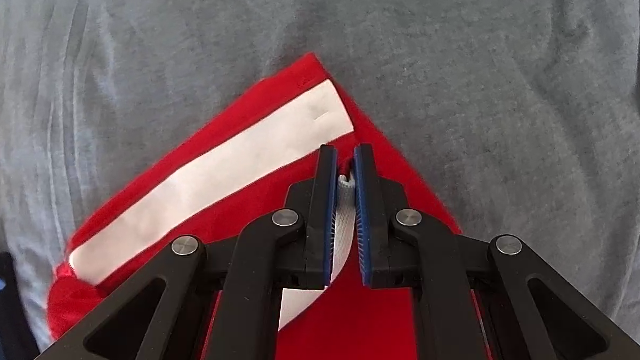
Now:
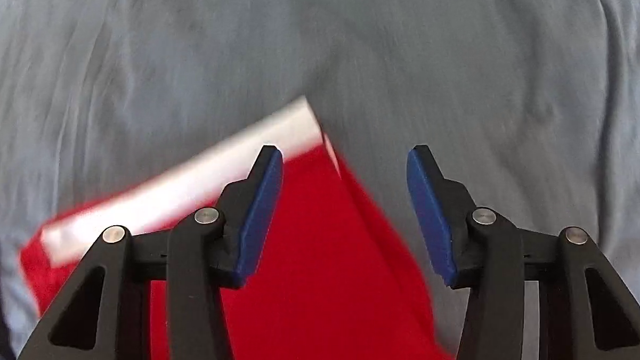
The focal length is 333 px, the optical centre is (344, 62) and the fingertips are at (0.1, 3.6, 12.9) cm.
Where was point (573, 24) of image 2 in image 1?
out of view
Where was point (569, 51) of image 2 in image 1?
out of view
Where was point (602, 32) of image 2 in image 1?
out of view
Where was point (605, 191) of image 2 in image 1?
out of view
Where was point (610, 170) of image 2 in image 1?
out of view
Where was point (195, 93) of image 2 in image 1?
[178, 48]
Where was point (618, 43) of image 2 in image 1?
out of view
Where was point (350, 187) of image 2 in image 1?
[365, 134]
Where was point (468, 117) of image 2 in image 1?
[492, 38]
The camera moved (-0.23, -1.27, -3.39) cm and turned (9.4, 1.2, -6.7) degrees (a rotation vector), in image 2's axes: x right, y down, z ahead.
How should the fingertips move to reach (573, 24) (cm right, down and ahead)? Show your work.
In image 1: out of view, so can't triangulate
Depth ≈ 22.9 cm
Right of the camera ≈ 19.2 cm
Down from the camera ≈ -3.2 cm
Offset = (right, down, depth) − fingertips = (19.2, -3.2, 22.9) − (0.1, 3.6, 12.9) = (19.1, -6.8, 10.0) cm
If I closed now, would that point be between the fingertips? no
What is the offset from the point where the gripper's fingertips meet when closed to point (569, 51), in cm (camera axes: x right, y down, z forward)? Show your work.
In image 1: out of view, so can't triangulate
Depth ≈ 21.9 cm
Right of the camera ≈ 17.8 cm
Down from the camera ≈ -0.8 cm
Offset = (right, down, depth) − fingertips = (17.8, -0.8, 21.9) − (0.1, 3.6, 12.9) = (17.7, -4.4, 9.0) cm
If I closed now, would that point be between the fingertips? no
